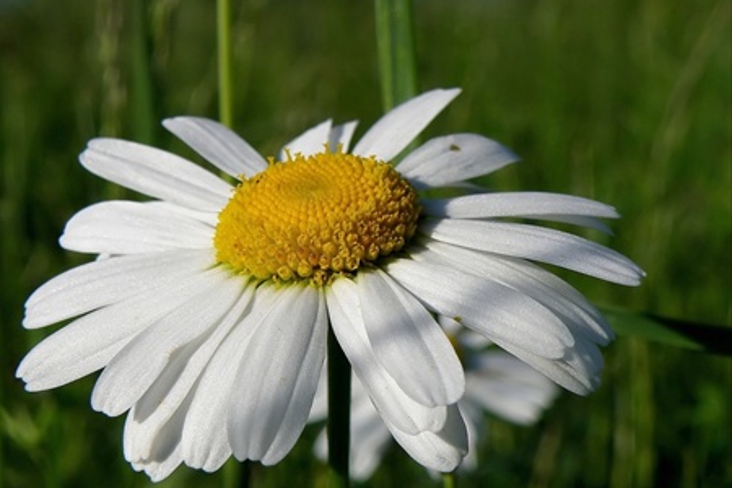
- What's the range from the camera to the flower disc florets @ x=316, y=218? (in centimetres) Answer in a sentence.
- Measured from the camera, the flower disc florets @ x=316, y=218 is 13.1 centimetres away.
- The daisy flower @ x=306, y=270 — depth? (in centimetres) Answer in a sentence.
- The distance between the lens and the daisy flower @ x=306, y=270 is 13.0 centimetres.
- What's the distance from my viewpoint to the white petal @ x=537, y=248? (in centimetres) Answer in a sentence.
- The white petal @ x=537, y=248 lies at roughly 12.5 centimetres from the camera.
